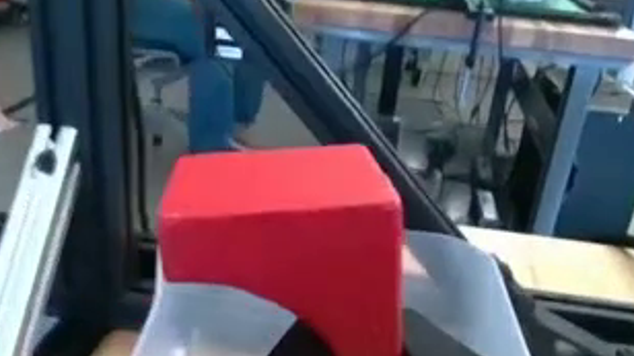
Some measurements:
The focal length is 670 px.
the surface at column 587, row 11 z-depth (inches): 63.8
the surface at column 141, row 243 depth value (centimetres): 34.2
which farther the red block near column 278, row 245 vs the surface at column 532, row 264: surface at column 532, row 264
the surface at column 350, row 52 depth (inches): 63.6
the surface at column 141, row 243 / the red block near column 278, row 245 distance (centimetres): 27.4
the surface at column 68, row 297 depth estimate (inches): 13.2
